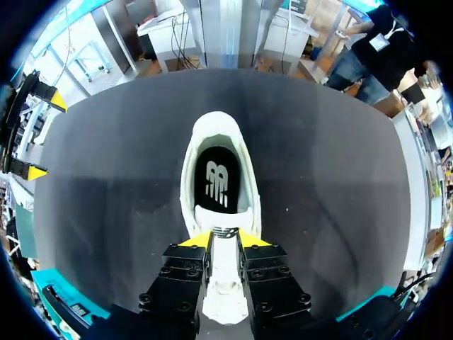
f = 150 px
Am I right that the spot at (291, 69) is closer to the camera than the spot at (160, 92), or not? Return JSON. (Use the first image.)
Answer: {"result": false}
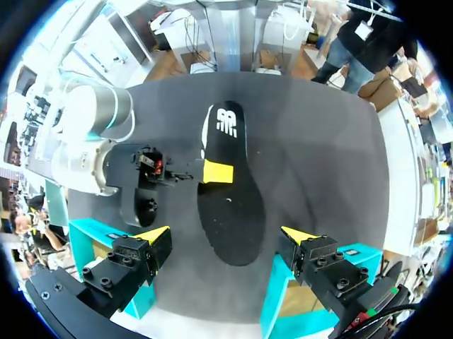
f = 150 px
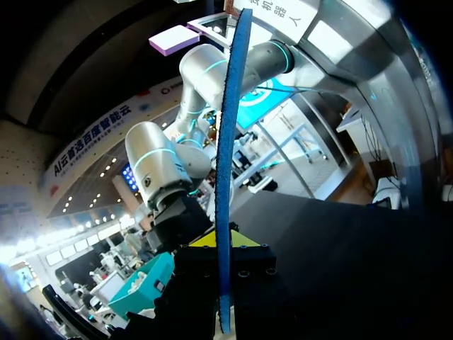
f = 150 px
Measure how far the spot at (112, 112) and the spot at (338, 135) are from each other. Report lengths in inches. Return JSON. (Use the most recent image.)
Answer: {"result_in": 303.9}
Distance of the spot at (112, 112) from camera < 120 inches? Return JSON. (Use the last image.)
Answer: {"result": false}
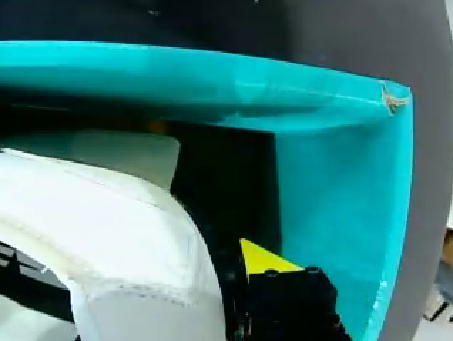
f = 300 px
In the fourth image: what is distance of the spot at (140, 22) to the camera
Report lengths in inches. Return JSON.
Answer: {"result_in": 7.6}
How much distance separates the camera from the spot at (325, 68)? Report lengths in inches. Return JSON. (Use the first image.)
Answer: {"result_in": 52.1}
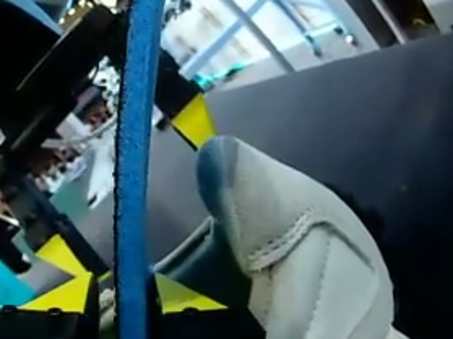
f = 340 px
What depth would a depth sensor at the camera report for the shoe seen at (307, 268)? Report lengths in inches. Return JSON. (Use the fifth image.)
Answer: {"result_in": 3.8}
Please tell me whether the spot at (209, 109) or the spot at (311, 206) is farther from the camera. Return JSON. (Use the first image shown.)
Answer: {"result": "spot at (209, 109)"}
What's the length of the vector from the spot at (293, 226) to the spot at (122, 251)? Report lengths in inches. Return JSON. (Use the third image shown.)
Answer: {"result_in": 229.9}
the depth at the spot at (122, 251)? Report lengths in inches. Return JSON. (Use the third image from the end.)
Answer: {"result_in": 151.9}
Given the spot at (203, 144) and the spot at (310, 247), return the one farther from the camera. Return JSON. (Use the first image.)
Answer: {"result": "spot at (310, 247)"}
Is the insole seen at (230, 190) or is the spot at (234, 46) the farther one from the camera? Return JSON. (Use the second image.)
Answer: {"result": "spot at (234, 46)"}
